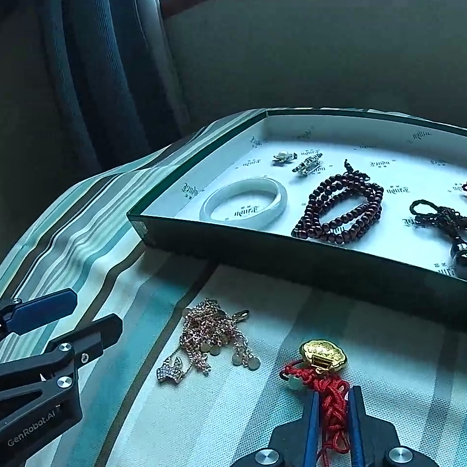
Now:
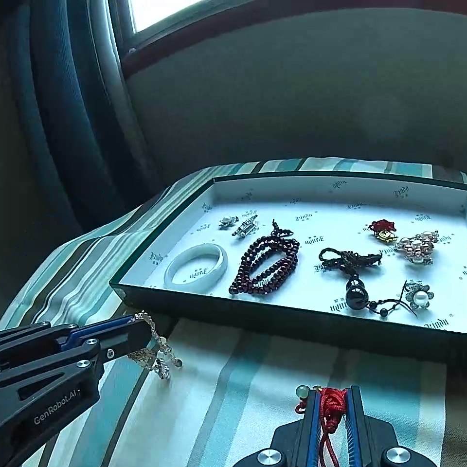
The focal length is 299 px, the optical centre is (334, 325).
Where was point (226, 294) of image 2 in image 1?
[290, 236]
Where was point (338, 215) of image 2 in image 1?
[421, 168]
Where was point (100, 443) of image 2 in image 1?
[96, 428]
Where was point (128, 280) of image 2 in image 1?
[152, 212]
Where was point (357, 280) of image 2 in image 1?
[465, 244]
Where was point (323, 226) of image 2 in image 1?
[406, 177]
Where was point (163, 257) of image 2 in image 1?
[199, 191]
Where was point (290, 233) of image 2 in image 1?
[367, 178]
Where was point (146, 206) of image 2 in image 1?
[177, 144]
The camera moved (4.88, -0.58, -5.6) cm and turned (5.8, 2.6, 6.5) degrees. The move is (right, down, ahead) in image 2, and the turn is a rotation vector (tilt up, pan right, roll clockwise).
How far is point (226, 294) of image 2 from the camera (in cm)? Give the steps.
Same point in image 1: (290, 236)
Lens distortion: too large to triangulate
Depth by eye ≈ 24.7 cm
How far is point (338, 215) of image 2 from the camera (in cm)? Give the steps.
Same point in image 1: (421, 168)
Lens distortion: too large to triangulate
Depth by eye ≈ 31.0 cm
